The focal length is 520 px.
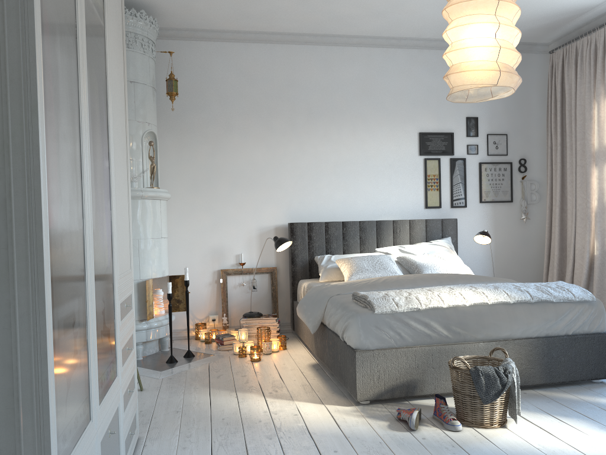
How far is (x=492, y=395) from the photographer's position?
8.21 feet

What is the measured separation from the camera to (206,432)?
8.60 ft

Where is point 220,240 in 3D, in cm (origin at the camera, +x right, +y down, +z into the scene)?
(-77, 3, 492)

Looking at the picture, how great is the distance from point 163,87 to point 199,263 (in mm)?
1645

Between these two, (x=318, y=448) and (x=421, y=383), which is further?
(x=421, y=383)

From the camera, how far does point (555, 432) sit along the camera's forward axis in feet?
8.21

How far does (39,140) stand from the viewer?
115 centimetres

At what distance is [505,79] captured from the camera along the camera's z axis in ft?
7.31

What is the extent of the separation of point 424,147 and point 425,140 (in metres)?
0.07

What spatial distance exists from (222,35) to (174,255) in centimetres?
207

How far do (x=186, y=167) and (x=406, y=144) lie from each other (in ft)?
7.13

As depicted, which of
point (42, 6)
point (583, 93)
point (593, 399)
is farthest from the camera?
point (583, 93)

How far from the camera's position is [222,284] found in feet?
16.0

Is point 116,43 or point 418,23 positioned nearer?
point 116,43

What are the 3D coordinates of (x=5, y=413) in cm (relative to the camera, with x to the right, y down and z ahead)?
(-65, 38, 115)

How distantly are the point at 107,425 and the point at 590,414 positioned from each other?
2.37 meters

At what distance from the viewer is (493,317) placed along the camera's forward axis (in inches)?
119

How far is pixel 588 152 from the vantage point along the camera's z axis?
4.63 m

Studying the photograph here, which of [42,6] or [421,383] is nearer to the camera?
[42,6]

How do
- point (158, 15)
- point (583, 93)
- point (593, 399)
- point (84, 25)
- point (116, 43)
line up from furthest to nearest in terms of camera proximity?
point (583, 93) → point (158, 15) → point (593, 399) → point (116, 43) → point (84, 25)

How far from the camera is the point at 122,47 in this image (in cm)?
245

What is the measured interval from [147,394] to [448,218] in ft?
11.2

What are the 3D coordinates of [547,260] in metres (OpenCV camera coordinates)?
(2.42, 0.24, 5.19)
